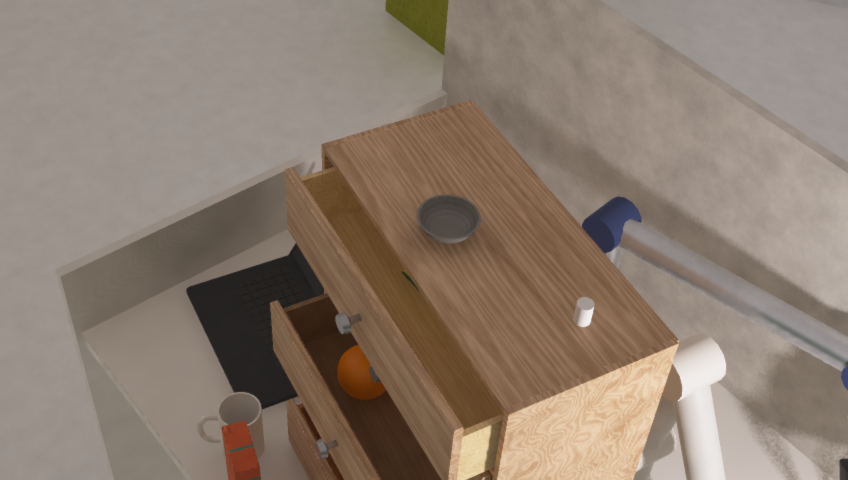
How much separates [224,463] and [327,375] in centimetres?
31.7

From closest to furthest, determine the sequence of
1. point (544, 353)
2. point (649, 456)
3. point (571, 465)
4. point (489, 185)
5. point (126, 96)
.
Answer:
point (544, 353)
point (571, 465)
point (489, 185)
point (649, 456)
point (126, 96)

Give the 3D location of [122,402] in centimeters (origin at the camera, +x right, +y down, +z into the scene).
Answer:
(-60.9, 32.8, 227.7)

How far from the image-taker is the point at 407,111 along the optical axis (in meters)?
2.321

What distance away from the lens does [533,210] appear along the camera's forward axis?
1.443 metres

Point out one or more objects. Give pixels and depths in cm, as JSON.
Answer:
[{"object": "cylinder", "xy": [583, 311], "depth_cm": 129.1}]

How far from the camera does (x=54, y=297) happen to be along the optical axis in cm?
331.0

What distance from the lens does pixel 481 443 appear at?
4.144 ft

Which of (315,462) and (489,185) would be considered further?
(315,462)

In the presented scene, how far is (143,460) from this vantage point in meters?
2.444

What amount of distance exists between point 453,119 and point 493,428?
19.24 inches

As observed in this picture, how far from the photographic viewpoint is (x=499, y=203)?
1449mm

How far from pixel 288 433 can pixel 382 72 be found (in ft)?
7.979

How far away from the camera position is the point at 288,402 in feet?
6.035

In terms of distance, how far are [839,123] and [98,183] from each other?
2.605m

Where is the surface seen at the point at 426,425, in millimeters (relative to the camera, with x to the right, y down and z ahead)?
(3, 212, 1288)

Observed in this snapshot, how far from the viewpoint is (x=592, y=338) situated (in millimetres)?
1298
